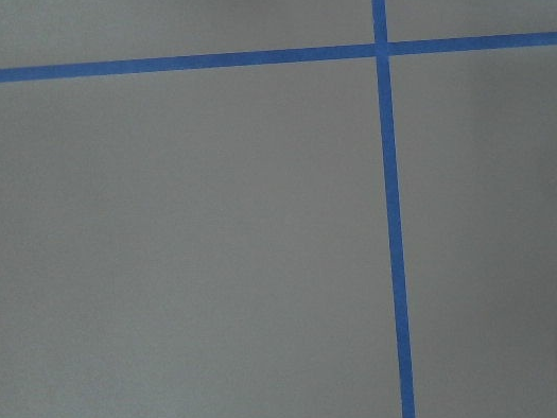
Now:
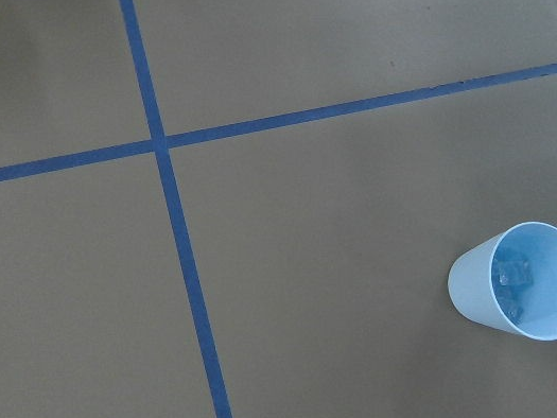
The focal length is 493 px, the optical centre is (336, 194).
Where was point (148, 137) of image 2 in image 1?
[371, 41]
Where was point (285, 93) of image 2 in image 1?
[516, 12]
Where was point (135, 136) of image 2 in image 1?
[360, 38]
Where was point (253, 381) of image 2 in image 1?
[431, 290]
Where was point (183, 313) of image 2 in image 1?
[379, 217]
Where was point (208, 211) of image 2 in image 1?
[417, 125]
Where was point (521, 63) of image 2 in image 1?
out of view
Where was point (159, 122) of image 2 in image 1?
[384, 27]
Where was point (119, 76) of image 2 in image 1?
out of view
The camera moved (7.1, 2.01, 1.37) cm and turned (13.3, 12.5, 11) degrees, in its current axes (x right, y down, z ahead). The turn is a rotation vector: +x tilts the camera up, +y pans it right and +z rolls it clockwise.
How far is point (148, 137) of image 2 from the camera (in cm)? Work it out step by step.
In image 1: (371, 41)
Lens distortion: small
With the camera's turn undone = (371, 41) rotated by (-13.3, -12.5, -11) degrees = (246, 165)
Disparity in x = 246 - 148 = 98 px
Pixels from centre = 246 - 336 = -90 px
Depth = (focal length · move right - pixels from centre · move ahead) / disparity = (493 · 7.1 - (-90) · 1.37) / 98 = (3500.3 - (-123.3)) / 98 = 3623.6 / 98 = 37.0 cm
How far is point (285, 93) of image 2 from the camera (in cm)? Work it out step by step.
In image 1: (516, 12)
Lens distortion: small
With the camera's turn undone = (516, 12) rotated by (-13.3, -12.5, -11) degrees = (372, 121)
Disparity in x = 372 - 285 = 87 px
Pixels from centre = 372 - 336 = 36 px
Depth = (focal length · move right - pixels from centre · move ahead) / disparity = (493 · 7.1 - 36 · 1.37) / 87 = (3500.3 - 49.32) / 87 = 3450.98 / 87 = 39.7 cm
